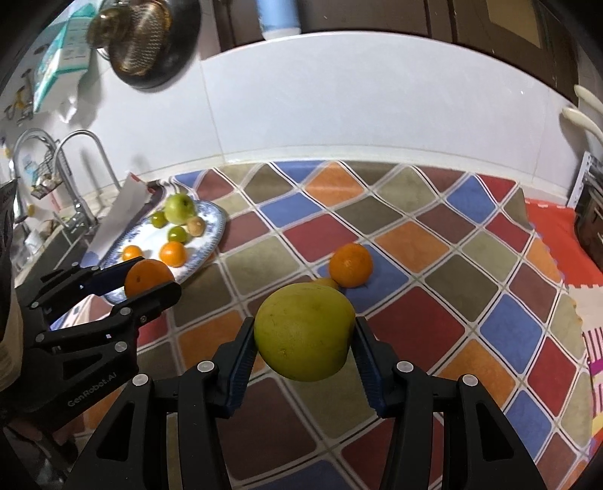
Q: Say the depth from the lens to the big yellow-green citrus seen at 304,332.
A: About 8.9 cm
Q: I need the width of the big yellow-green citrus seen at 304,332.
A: About 4.5 cm
